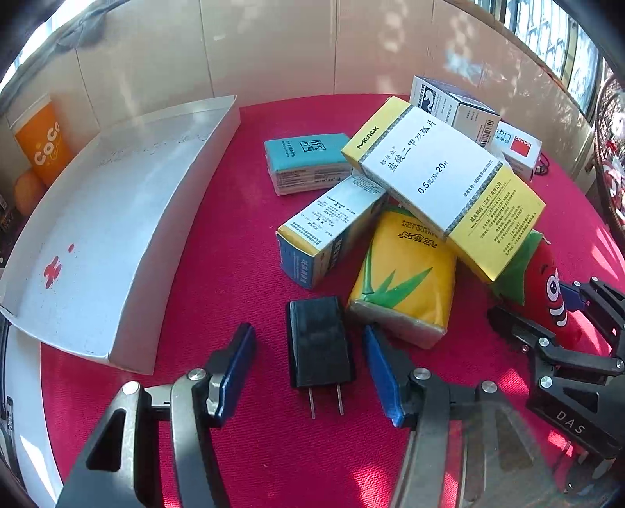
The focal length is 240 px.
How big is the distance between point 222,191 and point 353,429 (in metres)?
0.20

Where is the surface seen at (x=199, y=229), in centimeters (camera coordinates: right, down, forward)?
(-8.3, -2.6, 16.6)

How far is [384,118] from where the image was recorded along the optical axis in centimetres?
12.4

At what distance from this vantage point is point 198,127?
257mm

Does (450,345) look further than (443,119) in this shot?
No

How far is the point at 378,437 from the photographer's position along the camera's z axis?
9.4 centimetres

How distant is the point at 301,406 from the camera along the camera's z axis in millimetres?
105

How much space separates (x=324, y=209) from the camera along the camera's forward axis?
0.408 ft

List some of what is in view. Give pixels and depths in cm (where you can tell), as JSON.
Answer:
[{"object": "black plug charger", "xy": [318, 340], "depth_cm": 10.3}, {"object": "teal pack", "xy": [308, 160], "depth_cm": 16.5}, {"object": "yellow tissue pack", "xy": [406, 281], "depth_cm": 11.0}, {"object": "open white cardboard tray", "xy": [97, 219]}, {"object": "blue-white box", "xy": [332, 226], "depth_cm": 11.8}, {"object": "yellow-and-white medicine box", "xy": [441, 183], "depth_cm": 10.6}]

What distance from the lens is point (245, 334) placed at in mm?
108

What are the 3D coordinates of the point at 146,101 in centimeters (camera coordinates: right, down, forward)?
(-24.4, -24.5, 23.4)

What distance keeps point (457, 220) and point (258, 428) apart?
0.469ft

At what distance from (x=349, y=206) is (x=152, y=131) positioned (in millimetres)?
308

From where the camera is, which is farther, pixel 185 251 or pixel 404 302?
pixel 185 251

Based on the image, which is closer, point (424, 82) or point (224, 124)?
point (424, 82)

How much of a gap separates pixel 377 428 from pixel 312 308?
71 mm

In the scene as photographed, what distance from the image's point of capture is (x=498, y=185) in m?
0.09

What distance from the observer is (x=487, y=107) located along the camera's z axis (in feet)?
0.41
